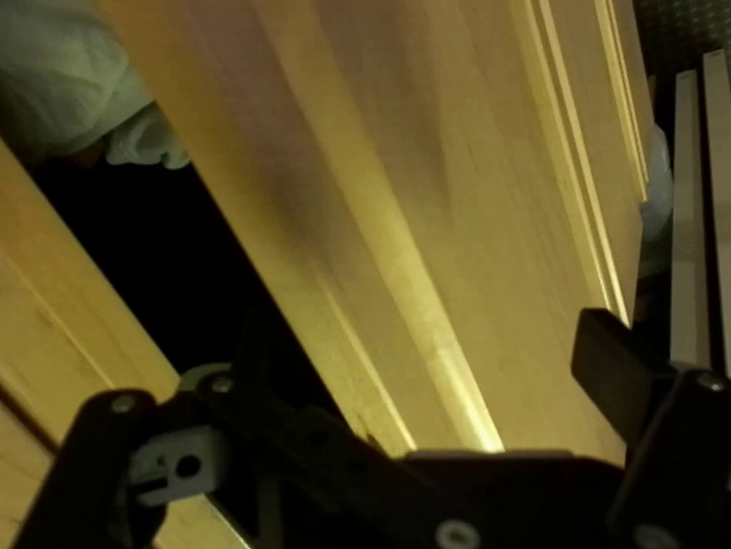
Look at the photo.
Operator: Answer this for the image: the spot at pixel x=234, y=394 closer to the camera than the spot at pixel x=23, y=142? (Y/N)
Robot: Y
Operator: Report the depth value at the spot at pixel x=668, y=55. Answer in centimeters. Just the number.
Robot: 119.0
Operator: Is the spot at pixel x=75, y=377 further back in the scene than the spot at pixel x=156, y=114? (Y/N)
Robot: N
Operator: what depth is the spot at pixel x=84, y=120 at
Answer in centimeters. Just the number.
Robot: 23.6
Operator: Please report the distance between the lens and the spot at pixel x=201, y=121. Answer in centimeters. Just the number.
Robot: 11.3
